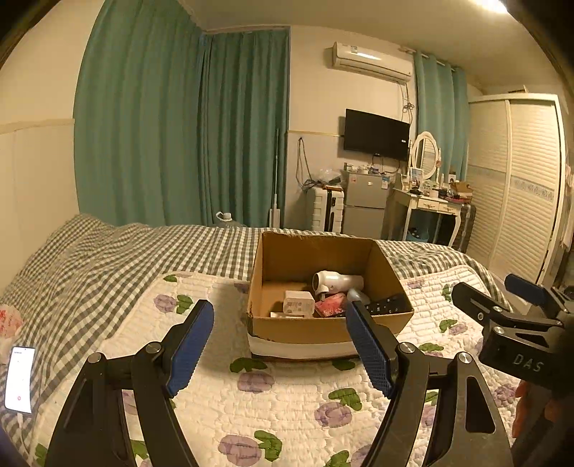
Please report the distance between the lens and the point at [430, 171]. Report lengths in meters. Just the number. 1.904
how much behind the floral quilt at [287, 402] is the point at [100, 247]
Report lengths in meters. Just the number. 0.239
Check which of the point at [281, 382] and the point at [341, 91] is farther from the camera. point at [341, 91]
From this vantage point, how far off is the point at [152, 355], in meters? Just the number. 0.065
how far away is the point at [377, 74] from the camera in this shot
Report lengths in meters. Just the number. 1.626
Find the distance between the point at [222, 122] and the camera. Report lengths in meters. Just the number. 1.985
